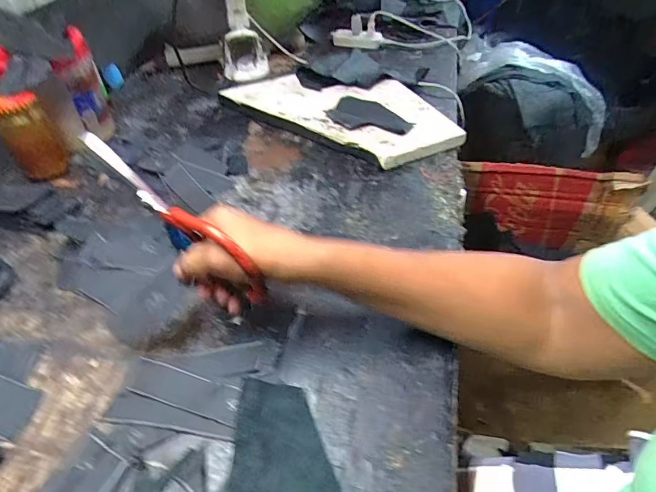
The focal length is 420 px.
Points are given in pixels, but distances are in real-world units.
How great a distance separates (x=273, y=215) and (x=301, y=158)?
0.405ft

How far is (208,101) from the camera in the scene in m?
0.73

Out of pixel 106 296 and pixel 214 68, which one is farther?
pixel 214 68

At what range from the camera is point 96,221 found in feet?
1.64

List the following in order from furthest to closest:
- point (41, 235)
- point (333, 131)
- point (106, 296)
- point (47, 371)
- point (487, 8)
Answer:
point (487, 8)
point (333, 131)
point (41, 235)
point (106, 296)
point (47, 371)

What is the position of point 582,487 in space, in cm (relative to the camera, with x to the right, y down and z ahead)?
(20.3, 19.3, 33.9)

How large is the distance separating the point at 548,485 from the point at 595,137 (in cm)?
126.8

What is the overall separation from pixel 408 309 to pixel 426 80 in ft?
1.79

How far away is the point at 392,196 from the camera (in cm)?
53.5

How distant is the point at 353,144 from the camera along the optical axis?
1.961 feet

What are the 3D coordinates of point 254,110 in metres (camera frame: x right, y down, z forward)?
(-0.118, -0.216, 0.676)

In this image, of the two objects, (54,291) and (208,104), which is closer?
(54,291)

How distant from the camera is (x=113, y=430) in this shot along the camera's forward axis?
33.2 cm

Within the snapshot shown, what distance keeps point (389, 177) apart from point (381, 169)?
0.065 ft

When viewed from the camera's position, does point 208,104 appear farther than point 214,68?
No

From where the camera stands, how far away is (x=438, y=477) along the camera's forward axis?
0.30 metres

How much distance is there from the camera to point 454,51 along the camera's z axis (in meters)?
0.85

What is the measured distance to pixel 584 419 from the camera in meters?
0.56

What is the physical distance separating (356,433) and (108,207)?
41.2 cm

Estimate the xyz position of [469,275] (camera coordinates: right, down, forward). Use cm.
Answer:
(11.1, 2.3, 33.3)

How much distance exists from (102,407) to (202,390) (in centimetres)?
8.3

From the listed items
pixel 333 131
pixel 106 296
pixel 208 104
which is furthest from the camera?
pixel 208 104

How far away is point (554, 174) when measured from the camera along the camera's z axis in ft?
2.32
